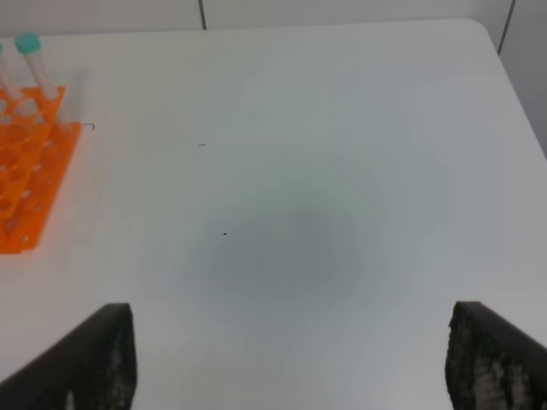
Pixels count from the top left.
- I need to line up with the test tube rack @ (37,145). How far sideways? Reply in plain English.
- Relative to the jaws, the side-to-side position of the test tube rack @ (37,145) is 221 mm left.
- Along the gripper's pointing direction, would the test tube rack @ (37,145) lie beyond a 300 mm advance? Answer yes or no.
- yes
